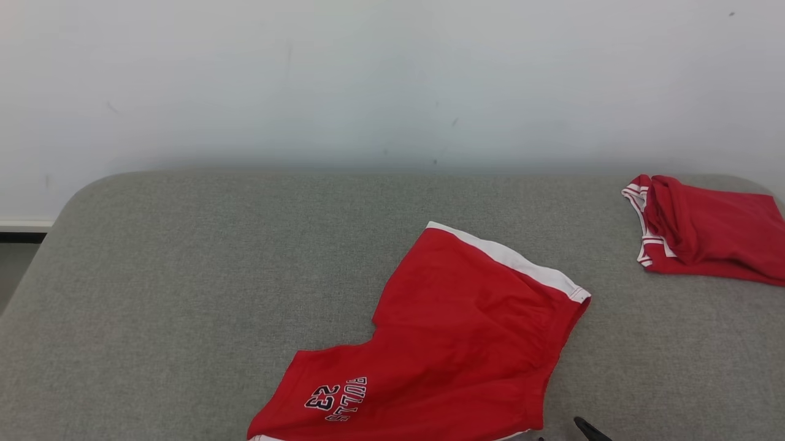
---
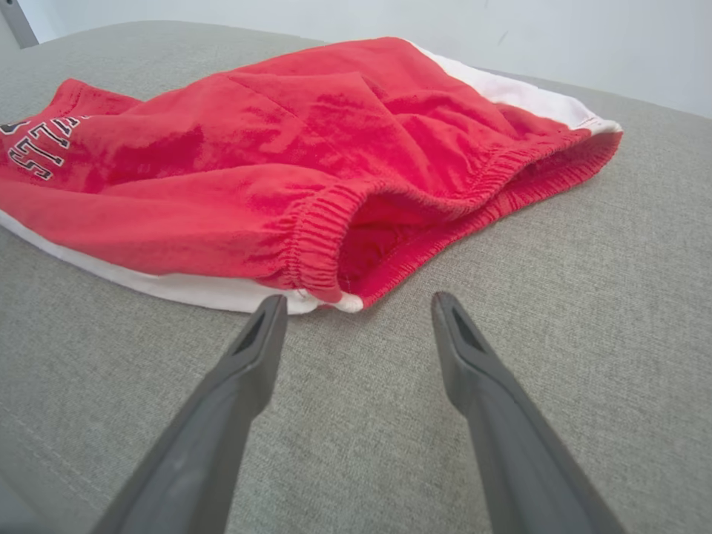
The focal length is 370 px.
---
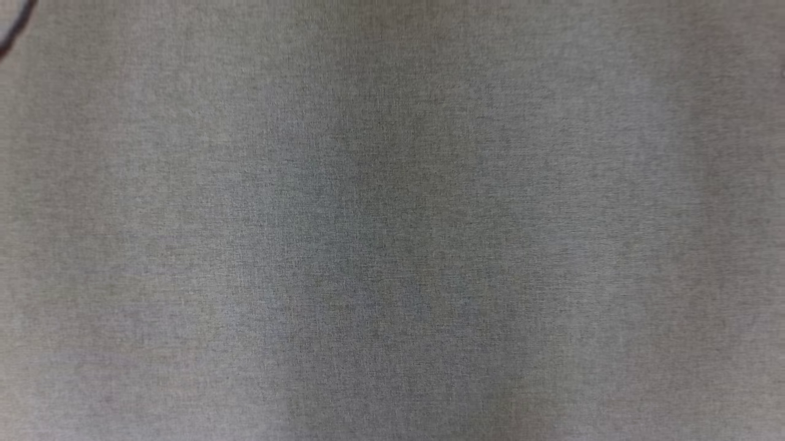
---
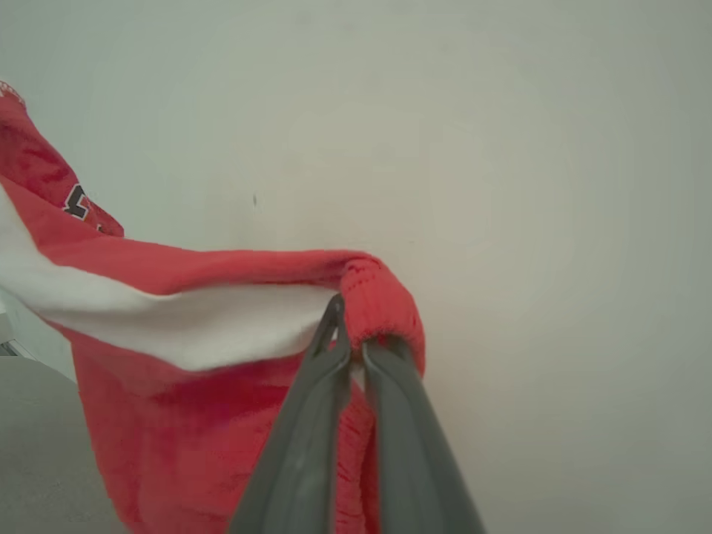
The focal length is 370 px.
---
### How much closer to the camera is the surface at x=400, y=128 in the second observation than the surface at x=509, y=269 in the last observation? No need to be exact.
56 mm

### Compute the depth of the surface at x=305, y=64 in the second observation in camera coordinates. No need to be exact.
about 286 mm

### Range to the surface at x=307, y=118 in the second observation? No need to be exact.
about 213 mm

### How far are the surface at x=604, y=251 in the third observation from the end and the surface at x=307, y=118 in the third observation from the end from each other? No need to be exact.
about 172 mm

